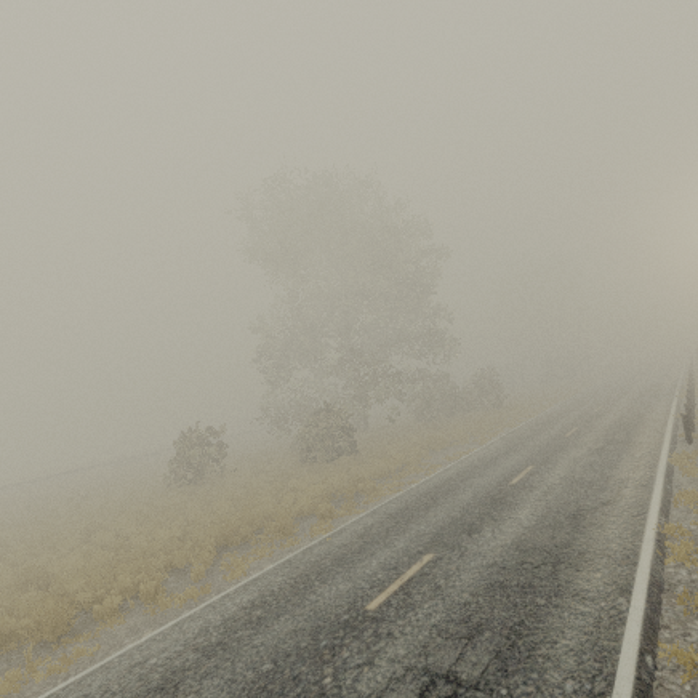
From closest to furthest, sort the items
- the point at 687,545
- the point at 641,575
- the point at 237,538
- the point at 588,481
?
the point at 641,575 < the point at 687,545 < the point at 588,481 < the point at 237,538

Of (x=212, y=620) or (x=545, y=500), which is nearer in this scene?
(x=212, y=620)

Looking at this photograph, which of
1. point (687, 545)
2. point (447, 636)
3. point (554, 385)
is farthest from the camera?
point (554, 385)

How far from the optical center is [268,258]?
33.9m

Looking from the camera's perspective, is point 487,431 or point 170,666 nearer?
point 170,666

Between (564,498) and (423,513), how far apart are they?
11.1 feet

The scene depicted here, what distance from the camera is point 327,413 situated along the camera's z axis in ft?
83.6

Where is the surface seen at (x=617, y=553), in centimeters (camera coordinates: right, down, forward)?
(449, 343, 813)

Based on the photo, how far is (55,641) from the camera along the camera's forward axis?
9665 millimetres

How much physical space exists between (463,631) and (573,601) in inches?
65.4

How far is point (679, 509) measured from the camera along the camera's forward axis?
32.7ft

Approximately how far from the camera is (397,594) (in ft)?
26.2

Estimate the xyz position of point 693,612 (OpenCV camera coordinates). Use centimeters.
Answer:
(448, 343, 622)

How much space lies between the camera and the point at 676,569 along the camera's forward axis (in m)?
7.46

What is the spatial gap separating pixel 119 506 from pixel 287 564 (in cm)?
1516

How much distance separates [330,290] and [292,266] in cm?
524

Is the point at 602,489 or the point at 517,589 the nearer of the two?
the point at 517,589

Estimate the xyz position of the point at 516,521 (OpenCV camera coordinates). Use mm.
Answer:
(3576, 3687, 10526)

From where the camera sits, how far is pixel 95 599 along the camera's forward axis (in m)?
11.3

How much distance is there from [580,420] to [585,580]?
17.9 meters

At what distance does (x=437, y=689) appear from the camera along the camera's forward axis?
17.8 ft

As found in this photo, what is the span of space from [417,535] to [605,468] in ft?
21.1
